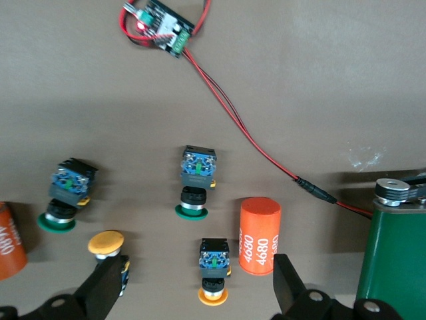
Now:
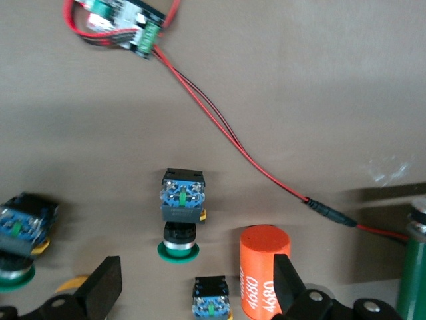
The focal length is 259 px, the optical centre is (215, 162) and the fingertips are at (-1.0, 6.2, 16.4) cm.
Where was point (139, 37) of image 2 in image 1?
[173, 41]
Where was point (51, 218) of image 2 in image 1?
[93, 179]
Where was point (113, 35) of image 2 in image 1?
[154, 39]
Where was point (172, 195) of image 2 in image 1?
[190, 165]
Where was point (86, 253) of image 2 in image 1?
[116, 211]
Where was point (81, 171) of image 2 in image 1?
[118, 143]
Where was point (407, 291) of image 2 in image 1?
[369, 256]
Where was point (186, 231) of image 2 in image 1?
[199, 194]
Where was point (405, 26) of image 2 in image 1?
[379, 43]
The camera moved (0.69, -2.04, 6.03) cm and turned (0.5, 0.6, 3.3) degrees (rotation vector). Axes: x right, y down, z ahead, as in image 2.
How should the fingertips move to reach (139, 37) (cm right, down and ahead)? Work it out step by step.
Same point in image 1: (173, 41)
Lens distortion: small
Without the rotation = (173, 41) rotated by (-0.5, -0.6, -3.3) degrees = (164, 46)
Parallax in x = 164 - 139 = 25 px
Pixels from centre = 164 - 215 = -51 px
Depth = (focal length * move right - pixels from centre * move ahead) / parallax = (259 * 0.69 - (-51) * 6.03) / 25 = (178.71 - (-307.53)) / 25 = 486.24 / 25 = 19.4 cm
Right of the camera = (x - centre x) * depth / focal length = (139 - 215) * 19.4 / 259 = -5.7 cm
Down from the camera = (y - centre y) * depth / focal length = (37 - 162) * 19.4 / 259 = -9.4 cm
Offset = (right, down, depth) - fingertips = (-5.7, -9.4, 19.4) - (-1.0, 6.2, 16.4) = (-4.7, -15.6, 3.0) cm
Between the fingers? no
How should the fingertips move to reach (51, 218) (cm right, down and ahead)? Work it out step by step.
Same point in image 1: (93, 179)
Lens distortion: small
Without the rotation = (93, 179) rotated by (-0.5, -0.6, -3.3) degrees = (91, 188)
Parallax in x = 91 - 51 = 40 px
Pixels from centre = 91 - 215 = -124 px
Depth = (focal length * move right - pixels from centre * move ahead) / parallax = (259 * 0.69 - (-124) * 6.03) / 40 = (178.71 - (-747.72)) / 40 = 926.43 / 40 = 23.2 cm
Right of the camera = (x - centre x) * depth / focal length = (51 - 215) * 23.2 / 259 = -14.7 cm
Down from the camera = (y - centre y) * depth / focal length = (218 - 162) * 23.2 / 259 = 5.0 cm
Offset = (right, down, depth) - fingertips = (-14.7, 5.0, 23.2) - (-1.0, 6.2, 16.4) = (-13.7, -1.2, 6.8) cm
Between the fingers? no
